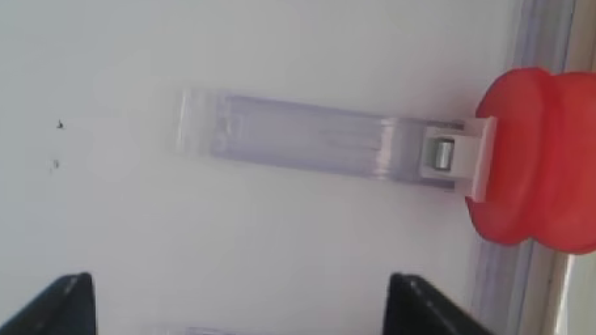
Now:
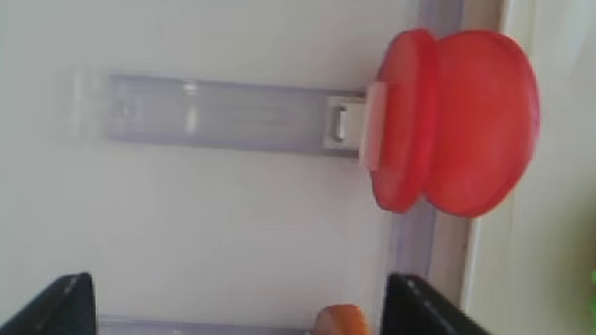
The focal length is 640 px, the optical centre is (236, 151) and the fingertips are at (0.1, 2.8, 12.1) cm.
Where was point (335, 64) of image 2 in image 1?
[432, 96]
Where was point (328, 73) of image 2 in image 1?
[424, 105]
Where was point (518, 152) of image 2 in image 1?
out of view
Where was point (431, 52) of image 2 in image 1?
[548, 91]
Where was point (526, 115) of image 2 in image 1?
out of view
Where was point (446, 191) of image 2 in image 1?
[552, 228]
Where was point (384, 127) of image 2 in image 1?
[492, 160]
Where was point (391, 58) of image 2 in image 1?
[497, 93]
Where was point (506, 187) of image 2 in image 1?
out of view
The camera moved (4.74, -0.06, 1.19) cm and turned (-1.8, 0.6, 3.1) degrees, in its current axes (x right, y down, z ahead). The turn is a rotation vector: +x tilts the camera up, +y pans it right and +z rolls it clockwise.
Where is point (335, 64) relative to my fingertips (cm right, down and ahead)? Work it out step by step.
In image 1: (432, 96)
Lens distortion: small
Without the rotation = (432, 96) rotated by (1.8, -0.6, -3.1) degrees = (422, 66)
Disparity in x = 422 − 335 = 87 px
Pixels from centre = 422 − 236 = 186 px
Depth = (focal length × move right − pixels from centre × move ahead) ÷ disparity = (640 × 4.74 − 186 × 1.19) ÷ 87 = (3033.6 − 221.34) ÷ 87 = 2812.26 ÷ 87 = 32.3 cm
Right of the camera = (x − centre x) × depth ÷ focal length = (335 − 236) × 32.3 ÷ 640 = 5.0 cm
Down from the camera = (y − centre y) × depth ÷ focal length = (64 − 151) × 32.3 ÷ 640 = -4.4 cm
Offset = (right, down, depth) − fingertips = (5.0, -4.4, 32.3) − (0.1, 2.8, 12.1) = (4.9, -7.2, 20.2) cm
Is that point where the fingertips would close? no
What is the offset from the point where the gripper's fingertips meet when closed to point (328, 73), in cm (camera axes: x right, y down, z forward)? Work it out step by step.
In image 1: (424, 105)
Lens distortion: small
Without the rotation = (424, 105) rotated by (1.8, -0.6, -3.1) degrees = (414, 75)
Disparity in x = 414 − 328 = 86 px
Pixels from centre = 414 − 236 = 178 px
Depth = (focal length × move right − pixels from centre × move ahead) ÷ disparity = (640 × 4.74 − 178 × 1.19) ÷ 86 = (3033.6 − 211.82) ÷ 86 = 2821.78 ÷ 86 = 32.8 cm
Right of the camera = (x − centre x) × depth ÷ focal length = (328 − 236) × 32.8 ÷ 640 = 4.7 cm
Down from the camera = (y − centre y) × depth ÷ focal length = (73 − 151) × 32.8 ÷ 640 = -4.0 cm
Offset = (right, down, depth) − fingertips = (4.7, -4.0, 32.8) − (0.1, 2.8, 12.1) = (4.6, -6.8, 20.7) cm
Is that point where the fingertips would close? no
